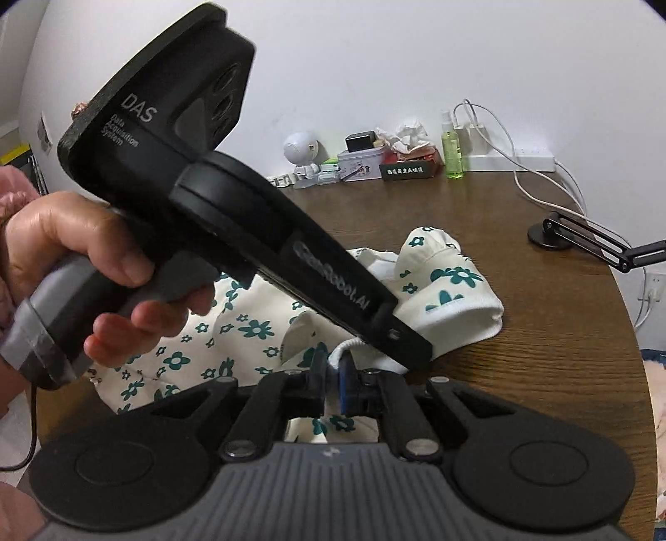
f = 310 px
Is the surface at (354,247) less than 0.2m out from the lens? no
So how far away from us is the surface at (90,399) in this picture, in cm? around 27.9cm
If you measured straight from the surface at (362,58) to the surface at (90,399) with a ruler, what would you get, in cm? around 75.8cm
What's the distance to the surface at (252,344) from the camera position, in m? around 0.262m
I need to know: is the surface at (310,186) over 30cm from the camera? yes
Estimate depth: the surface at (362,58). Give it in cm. around 53.4cm
